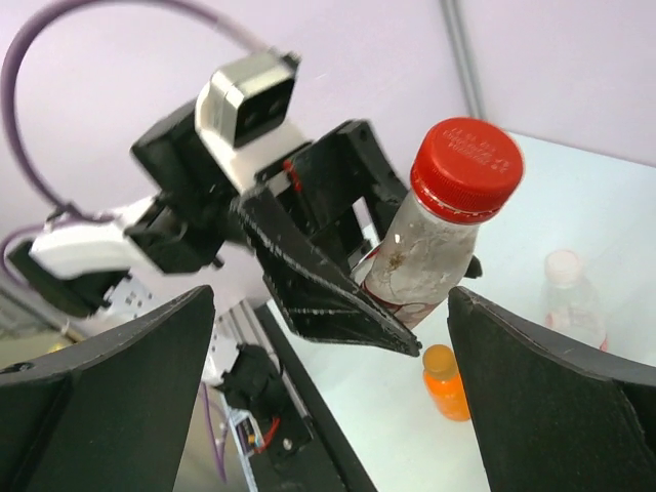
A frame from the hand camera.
<question>From the camera's view, which way should the bottle located at column 443, row 379 be slid if it is meant to get closer to the white cap located at column 564, row 265 sideways: left or right?</question>
<answer>right</answer>
<question>To extend this photo's scene beyond the gripper, continuing away from the white cap located at column 564, row 265, should I add canvas on the right or left edge?</question>
<answer>left</answer>
<question>Suppose the bottle located at column 443, row 379 gets flicked horizontally so it leaves the picture as soon as possible. Does it go right or left?</question>
<answer>right</answer>
<question>If the lens is focused on the red cap located at column 467, row 168, should I tell the photographer to turn the focus farther or nearer to sharpen the bottle located at column 443, row 379?</question>
<answer>farther</answer>
